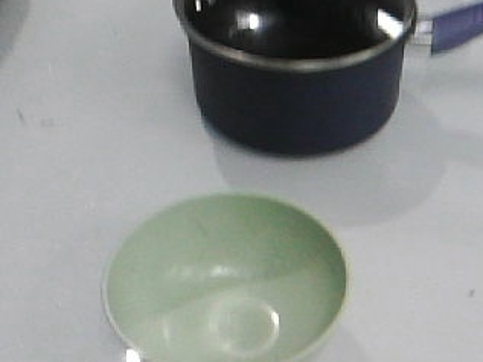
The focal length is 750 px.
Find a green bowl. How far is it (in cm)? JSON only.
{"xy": [227, 286], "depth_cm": 48.1}
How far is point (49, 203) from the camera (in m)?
0.520
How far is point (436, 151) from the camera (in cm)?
56.8
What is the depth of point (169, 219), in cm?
45.7
